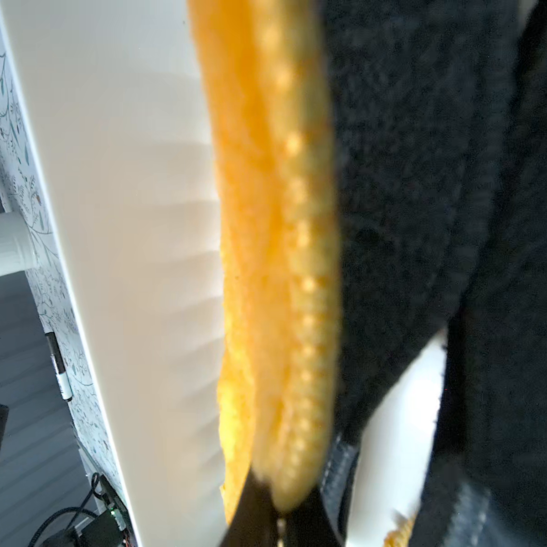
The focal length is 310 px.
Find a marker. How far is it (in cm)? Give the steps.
Pixel: (50, 335)
Edges: (49, 332), (69, 401)
Size in pixels = sqrt((69 - 49)**2 + (401 - 332)**2) = 72 px
True size ~ 14.2 cm
Depth = focal length * true size / size in pixels = 310 * 14.2 / 72 = 61.1 cm
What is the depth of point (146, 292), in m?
0.127
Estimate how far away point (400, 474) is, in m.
0.118
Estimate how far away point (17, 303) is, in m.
0.674
